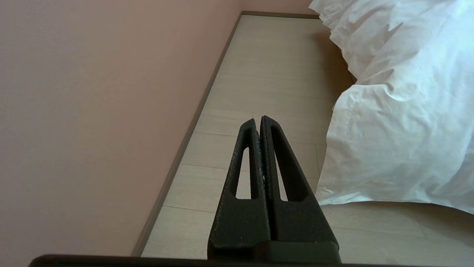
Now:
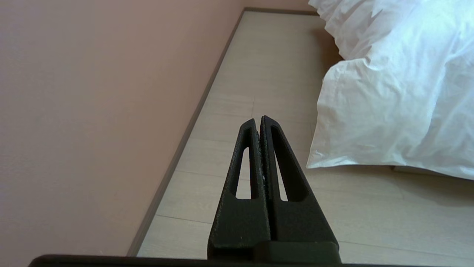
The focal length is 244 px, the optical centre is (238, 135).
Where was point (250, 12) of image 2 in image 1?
[248, 16]
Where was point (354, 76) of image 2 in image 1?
[373, 106]
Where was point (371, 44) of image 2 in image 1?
[392, 67]
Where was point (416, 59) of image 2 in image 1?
[450, 87]
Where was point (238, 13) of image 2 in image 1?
[236, 16]
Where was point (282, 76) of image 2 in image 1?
[282, 88]
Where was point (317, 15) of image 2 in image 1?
[319, 19]
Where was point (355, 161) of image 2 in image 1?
[370, 198]
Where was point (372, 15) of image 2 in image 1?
[389, 28]
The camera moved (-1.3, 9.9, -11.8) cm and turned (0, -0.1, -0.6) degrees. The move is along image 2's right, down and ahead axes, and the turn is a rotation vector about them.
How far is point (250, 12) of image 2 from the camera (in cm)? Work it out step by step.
Match in image 1: (248, 16)
Lens distortion: small
Corrected for the turn = (248, 16) rotated by (0, 0.1, 0.6) degrees = (250, 16)
Disparity in y = 16 - 12 = 4 px, too small to triangulate
Estimated depth ≈ 262.1 cm
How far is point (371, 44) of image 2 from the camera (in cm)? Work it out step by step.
Match in image 1: (392, 67)
Lens distortion: small
Corrected for the turn = (392, 67) rotated by (0, 0.1, 0.6) degrees = (393, 69)
Disparity in y = 69 - 44 = 25 px
Pixels from centre = 69 - 135 = -66 px
Depth = (focal length * move down - pixels from centre * move ahead) / disparity = (244 * 9.9 - (-66) * (-11.8)) / 25 = (2415.6 - 778.8) / 25 = 1636.8 / 25 = 65.5 cm
